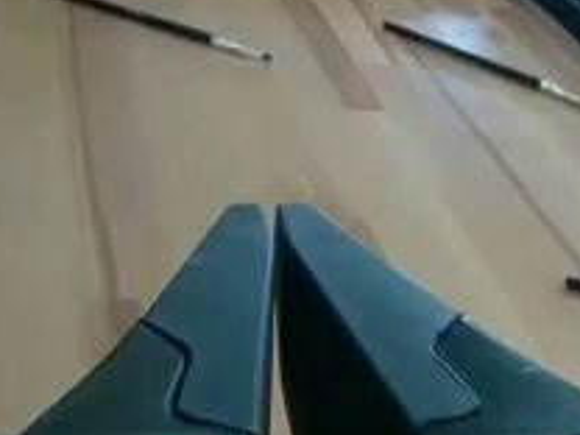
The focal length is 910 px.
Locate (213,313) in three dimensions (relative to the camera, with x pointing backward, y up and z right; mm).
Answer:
(-78, -8, -7)

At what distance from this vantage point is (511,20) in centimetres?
63.8

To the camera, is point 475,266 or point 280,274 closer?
point 280,274

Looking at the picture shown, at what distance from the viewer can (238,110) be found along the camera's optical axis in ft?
1.53

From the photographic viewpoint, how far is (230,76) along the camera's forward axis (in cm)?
49.1

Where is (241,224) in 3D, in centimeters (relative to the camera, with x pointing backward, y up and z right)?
(-10.0, -0.1, -0.6)

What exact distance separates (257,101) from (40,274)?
177 millimetres

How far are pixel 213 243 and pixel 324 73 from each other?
17.08 inches

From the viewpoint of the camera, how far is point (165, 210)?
0.39 meters

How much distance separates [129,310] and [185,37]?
228mm

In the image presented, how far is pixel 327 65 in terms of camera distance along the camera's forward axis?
1.722 ft

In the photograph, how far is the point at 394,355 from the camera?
0.07 m

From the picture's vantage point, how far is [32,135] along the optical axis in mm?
408

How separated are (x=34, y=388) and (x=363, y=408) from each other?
9.59 inches

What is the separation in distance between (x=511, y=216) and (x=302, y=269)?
14.42 inches

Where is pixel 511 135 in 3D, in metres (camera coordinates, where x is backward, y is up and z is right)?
(-0.505, 0.046, 0.118)

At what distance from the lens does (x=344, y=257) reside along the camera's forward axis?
3.58 inches

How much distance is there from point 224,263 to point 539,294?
0.33 meters

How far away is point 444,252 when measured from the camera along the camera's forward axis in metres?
0.41
